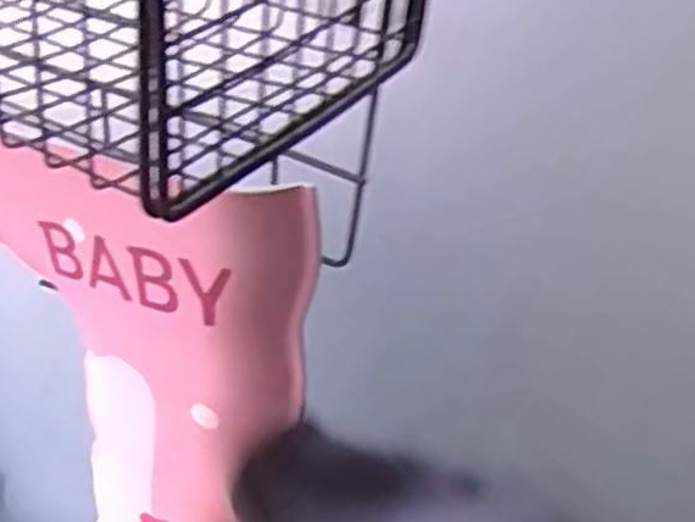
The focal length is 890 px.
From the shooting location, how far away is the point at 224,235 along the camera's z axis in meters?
0.252

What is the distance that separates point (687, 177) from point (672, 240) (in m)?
0.039

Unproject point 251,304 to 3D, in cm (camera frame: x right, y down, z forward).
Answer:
(-2.9, 1.3, 26.6)

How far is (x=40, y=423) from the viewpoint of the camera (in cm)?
48.2

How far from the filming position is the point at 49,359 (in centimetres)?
46.0

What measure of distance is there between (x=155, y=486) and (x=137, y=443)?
0.73 inches

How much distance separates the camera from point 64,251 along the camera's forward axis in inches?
11.61

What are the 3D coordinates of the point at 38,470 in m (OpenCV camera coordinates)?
(-0.183, 0.123, 0.498)

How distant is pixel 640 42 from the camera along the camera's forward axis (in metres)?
0.576

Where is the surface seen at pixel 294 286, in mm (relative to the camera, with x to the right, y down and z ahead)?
(-16, 8, 266)

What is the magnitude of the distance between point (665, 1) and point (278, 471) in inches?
16.65

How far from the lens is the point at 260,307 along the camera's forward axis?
26.7cm

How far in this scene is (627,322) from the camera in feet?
1.911

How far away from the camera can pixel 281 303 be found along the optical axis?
10.54 inches

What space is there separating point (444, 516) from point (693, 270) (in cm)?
36.2

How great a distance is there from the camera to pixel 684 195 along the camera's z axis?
0.576 metres
